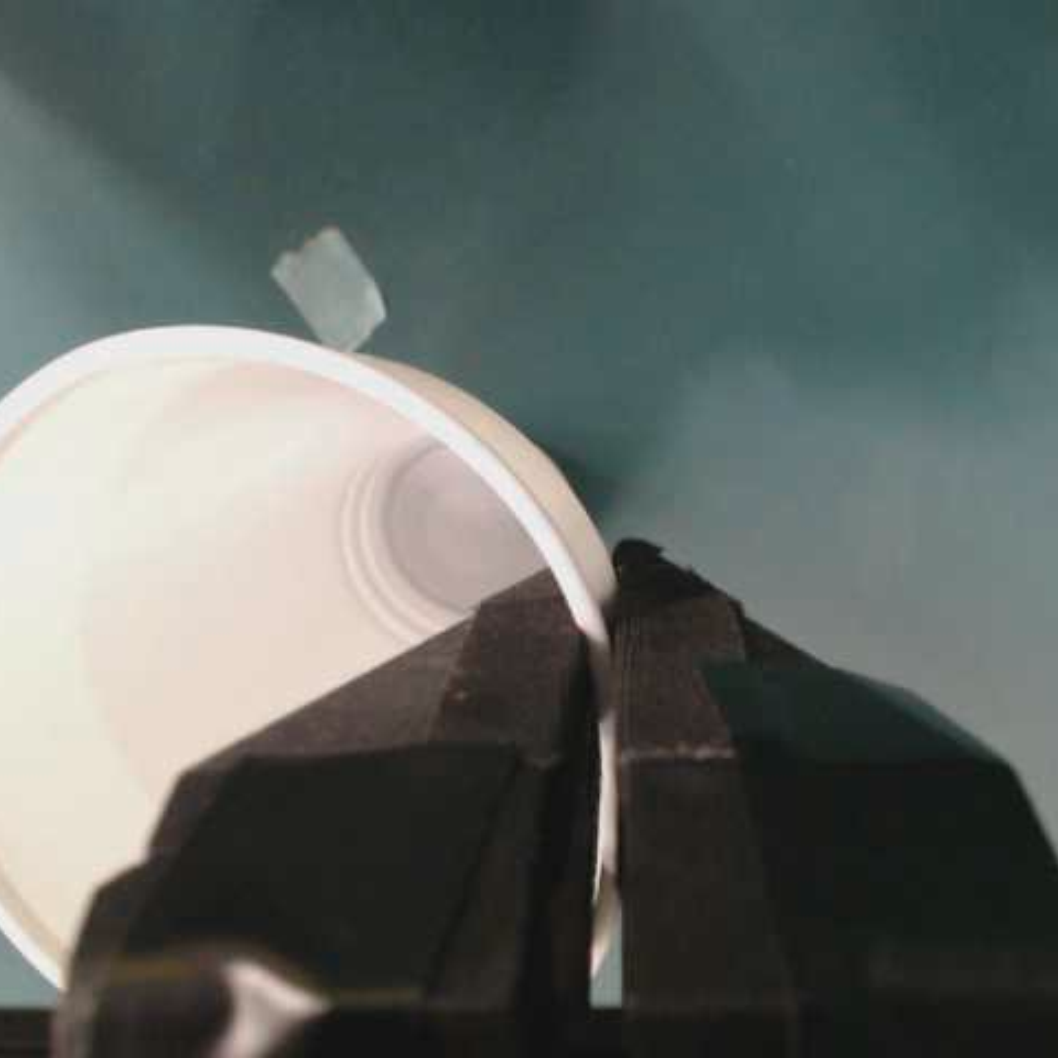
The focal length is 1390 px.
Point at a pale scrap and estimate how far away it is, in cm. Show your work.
Position in the image: (331, 287)
Endpoints: (300, 245), (368, 338)
Size in the image = √((368 − 300)² + (338 − 245)²) = 115 px
Actual size ≈ 1.6 cm
Distance from the camera = focal length × actual size ÷ size in the image = 1390 × 1.6 ÷ 115 = 19.3 cm
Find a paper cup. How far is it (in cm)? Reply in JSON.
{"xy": [219, 594], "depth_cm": 15.7}
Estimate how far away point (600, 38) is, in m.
0.181
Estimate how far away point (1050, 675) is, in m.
0.198
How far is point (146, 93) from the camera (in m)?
0.191
